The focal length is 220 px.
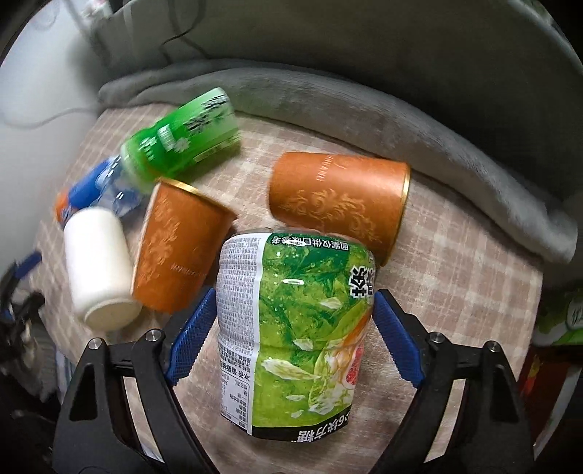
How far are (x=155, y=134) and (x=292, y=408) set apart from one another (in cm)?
21.6

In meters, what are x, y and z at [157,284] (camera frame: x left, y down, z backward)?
(0.086, 0.035, -0.121)

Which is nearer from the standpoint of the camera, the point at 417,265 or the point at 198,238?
the point at 198,238

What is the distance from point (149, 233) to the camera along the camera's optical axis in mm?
122

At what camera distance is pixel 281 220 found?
14.2 centimetres

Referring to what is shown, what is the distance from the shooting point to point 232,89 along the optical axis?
199 millimetres

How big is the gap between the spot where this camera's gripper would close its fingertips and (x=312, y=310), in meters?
0.059

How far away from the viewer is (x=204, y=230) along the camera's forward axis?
13.3 cm

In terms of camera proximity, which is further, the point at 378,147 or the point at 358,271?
the point at 378,147

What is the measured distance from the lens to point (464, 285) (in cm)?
14.4

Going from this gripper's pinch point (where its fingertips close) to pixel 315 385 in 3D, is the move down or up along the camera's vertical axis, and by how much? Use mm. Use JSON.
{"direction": "down", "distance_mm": 23}

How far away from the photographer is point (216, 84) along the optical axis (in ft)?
0.660

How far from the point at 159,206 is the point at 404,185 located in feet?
0.470

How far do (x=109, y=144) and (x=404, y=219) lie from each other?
16.85 inches

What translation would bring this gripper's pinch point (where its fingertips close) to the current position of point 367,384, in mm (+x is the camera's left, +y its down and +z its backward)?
(-54, 77, 0)

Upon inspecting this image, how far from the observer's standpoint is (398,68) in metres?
0.139

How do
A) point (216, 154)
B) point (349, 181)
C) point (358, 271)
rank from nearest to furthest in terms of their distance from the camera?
point (358, 271) → point (349, 181) → point (216, 154)

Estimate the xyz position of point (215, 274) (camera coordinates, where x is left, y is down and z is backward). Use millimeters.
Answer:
(62, 35, -170)

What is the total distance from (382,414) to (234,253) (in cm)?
16.3

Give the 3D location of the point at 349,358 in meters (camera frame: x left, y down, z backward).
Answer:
(-0.023, 0.052, -0.078)

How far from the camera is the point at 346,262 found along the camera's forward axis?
3.08 inches

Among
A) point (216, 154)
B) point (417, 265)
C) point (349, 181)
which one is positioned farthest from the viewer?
point (216, 154)

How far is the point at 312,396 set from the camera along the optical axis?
7.0cm

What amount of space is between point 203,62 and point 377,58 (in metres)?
0.210

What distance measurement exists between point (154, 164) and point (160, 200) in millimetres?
68

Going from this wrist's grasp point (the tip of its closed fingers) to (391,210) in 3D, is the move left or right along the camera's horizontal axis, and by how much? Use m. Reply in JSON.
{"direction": "right", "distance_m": 0.048}

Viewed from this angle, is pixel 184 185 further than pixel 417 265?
No
